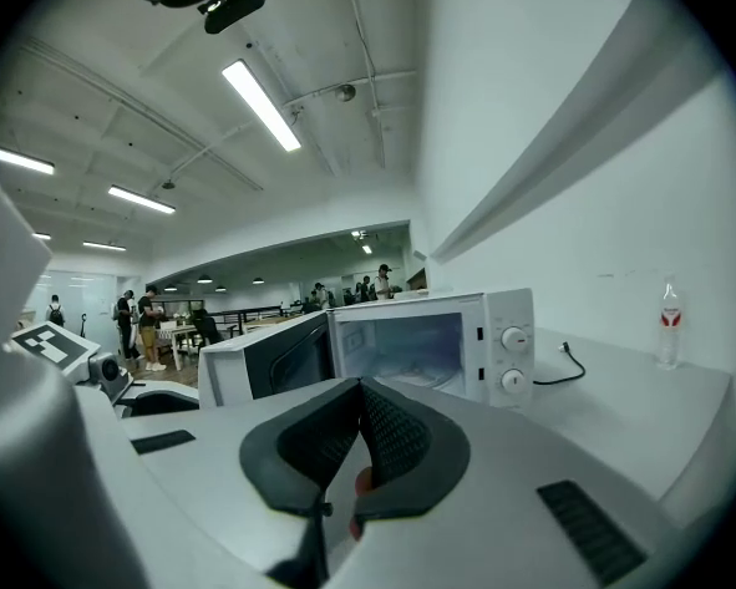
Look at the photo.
open microwave pixel: (501, 341)
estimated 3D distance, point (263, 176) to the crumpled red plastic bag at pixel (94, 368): not in frame
distance camera to point (457, 262): 1.94 metres
point (325, 153) camera distance: 2.30 metres
